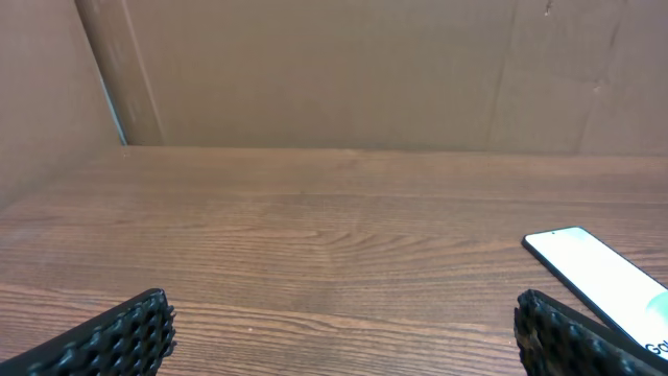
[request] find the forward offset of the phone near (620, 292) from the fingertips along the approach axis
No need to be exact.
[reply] 6 in
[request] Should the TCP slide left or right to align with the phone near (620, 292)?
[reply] Right
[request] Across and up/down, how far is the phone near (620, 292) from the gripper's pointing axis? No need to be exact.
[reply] Right by 10 in, down by 6 in
